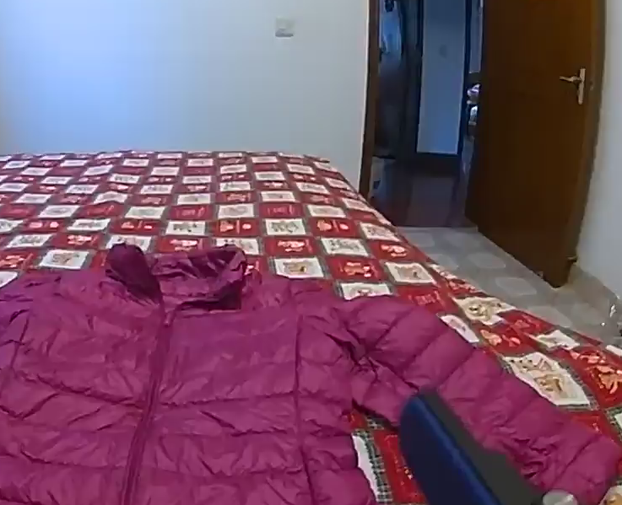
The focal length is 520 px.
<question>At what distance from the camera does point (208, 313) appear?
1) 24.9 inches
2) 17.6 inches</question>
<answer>1</answer>
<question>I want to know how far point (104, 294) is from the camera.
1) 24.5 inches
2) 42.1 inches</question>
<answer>1</answer>
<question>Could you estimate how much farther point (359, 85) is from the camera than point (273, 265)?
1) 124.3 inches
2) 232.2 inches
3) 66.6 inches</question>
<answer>3</answer>
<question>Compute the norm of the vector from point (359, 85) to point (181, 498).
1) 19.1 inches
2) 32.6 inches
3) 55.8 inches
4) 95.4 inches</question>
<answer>4</answer>
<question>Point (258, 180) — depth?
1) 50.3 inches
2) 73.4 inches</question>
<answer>1</answer>
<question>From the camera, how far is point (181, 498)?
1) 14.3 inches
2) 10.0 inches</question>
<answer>1</answer>
